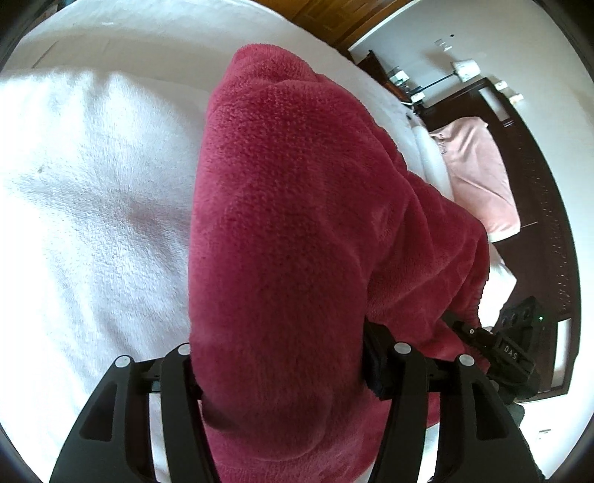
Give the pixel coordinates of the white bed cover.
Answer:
(93,178)

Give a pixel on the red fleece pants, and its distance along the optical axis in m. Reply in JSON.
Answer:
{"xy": [282, 230], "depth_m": 0.080}

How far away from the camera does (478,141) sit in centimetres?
83.8

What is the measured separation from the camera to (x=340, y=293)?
0.283ft

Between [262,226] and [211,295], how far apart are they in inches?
1.24

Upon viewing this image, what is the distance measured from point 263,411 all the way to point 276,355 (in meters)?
0.03

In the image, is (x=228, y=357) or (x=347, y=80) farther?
(x=347, y=80)

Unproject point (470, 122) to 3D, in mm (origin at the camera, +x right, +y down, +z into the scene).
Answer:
(990, -687, 875)

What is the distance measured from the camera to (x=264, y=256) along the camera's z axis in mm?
79

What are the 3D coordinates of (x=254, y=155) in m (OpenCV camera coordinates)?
(-0.016, -0.034, 0.083)

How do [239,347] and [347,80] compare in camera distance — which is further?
[347,80]

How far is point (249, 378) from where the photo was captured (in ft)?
0.23

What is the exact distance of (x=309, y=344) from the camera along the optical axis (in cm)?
7.9

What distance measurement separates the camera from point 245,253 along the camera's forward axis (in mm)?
79

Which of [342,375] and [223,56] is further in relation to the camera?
[223,56]

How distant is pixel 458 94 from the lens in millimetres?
998

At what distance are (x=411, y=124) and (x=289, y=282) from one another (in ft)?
4.60

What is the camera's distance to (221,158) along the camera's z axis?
0.284 feet

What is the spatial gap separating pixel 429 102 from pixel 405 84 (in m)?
0.24

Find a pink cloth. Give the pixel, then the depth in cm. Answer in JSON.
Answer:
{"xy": [479, 175], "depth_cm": 84.2}
